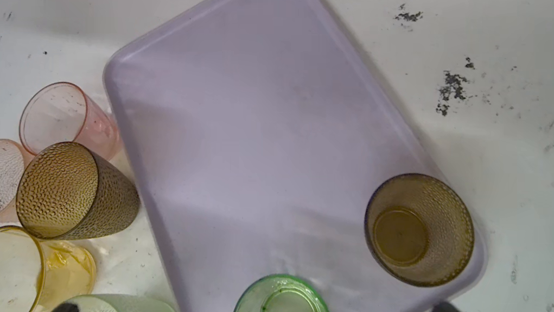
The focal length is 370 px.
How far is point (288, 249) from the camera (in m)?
0.349
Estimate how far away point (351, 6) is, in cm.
43.0
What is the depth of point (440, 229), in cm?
30.9
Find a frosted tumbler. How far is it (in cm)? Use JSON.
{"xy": [63, 115], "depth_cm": 38.3}
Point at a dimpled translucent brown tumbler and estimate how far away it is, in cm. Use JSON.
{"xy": [67, 201], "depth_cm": 33.7}
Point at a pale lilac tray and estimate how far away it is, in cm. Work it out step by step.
Location: (265, 131)
Opposite edges: (158, 248), (397, 109)
Size in pixels = √((397 - 158)² + (248 - 109)²) = 276 px
Actual size ≈ 27.6 cm
Depth = focal length × actual size / size in pixels = 370 × 27.6 / 276 = 37.0 cm
